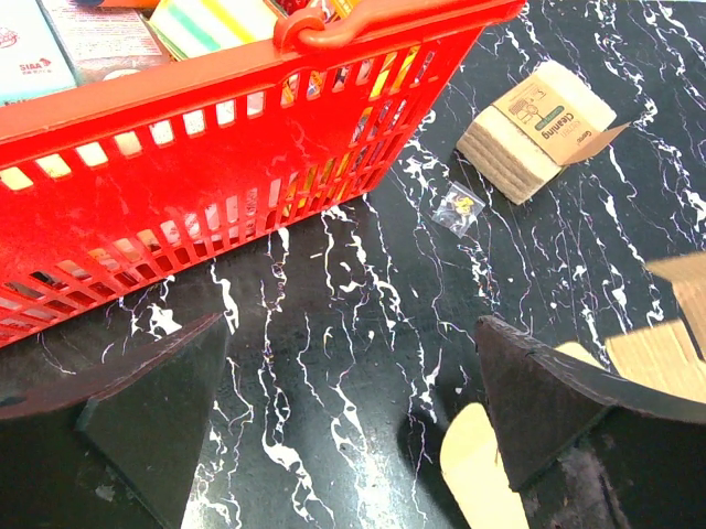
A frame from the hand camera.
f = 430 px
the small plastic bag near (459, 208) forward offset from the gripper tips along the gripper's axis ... 24.9 cm
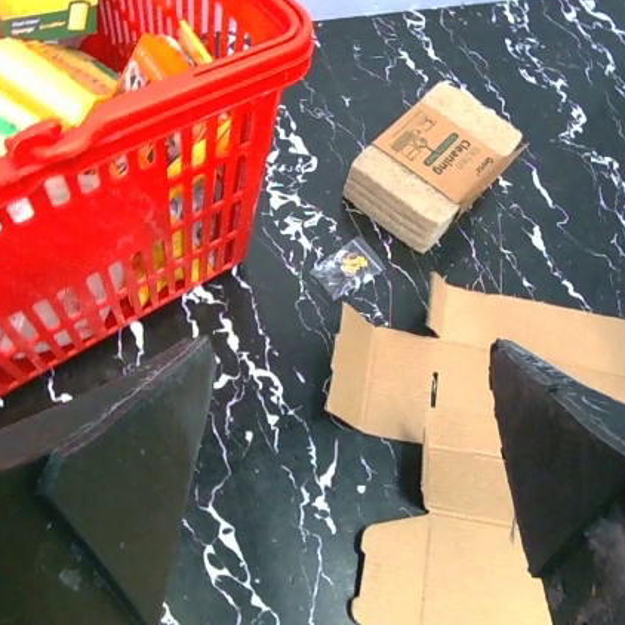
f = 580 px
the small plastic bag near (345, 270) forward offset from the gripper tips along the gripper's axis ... 24.3 cm
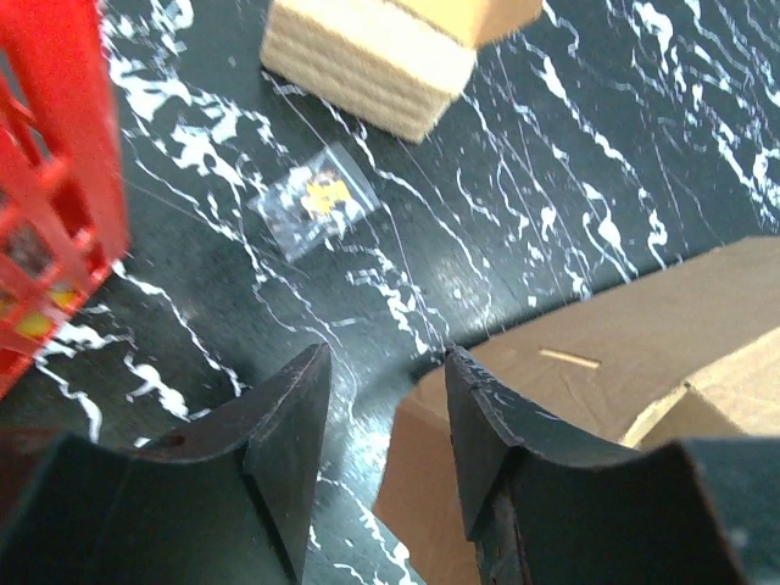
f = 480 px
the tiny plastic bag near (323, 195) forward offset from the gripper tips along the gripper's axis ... 11.2 cm
